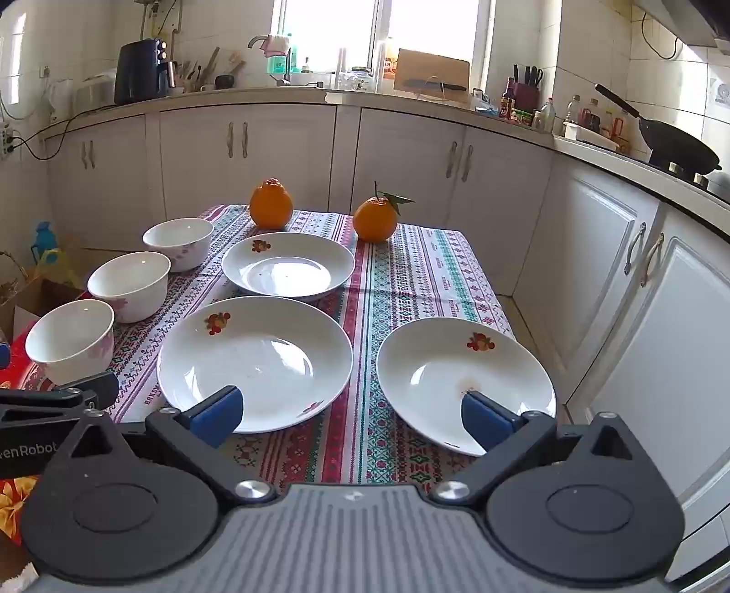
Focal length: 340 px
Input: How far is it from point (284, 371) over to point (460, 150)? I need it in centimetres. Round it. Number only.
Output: 110
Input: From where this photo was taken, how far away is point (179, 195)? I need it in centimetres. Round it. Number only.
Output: 126
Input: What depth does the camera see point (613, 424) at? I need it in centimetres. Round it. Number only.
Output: 7
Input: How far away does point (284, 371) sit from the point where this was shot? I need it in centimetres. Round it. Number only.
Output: 32
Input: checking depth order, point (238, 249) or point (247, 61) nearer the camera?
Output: point (238, 249)
